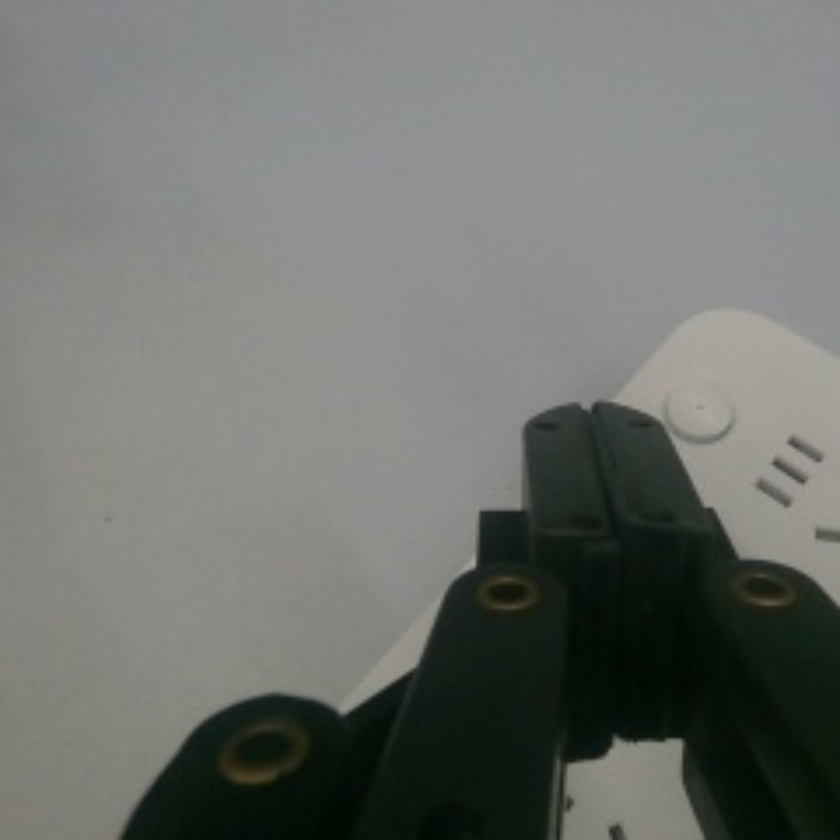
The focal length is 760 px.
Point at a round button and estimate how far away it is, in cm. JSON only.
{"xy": [705, 414], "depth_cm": 16.2}
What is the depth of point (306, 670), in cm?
17.2
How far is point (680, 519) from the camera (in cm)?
7.7
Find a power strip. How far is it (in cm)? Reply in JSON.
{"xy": [813, 474], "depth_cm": 15.6}
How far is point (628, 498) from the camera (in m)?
0.081
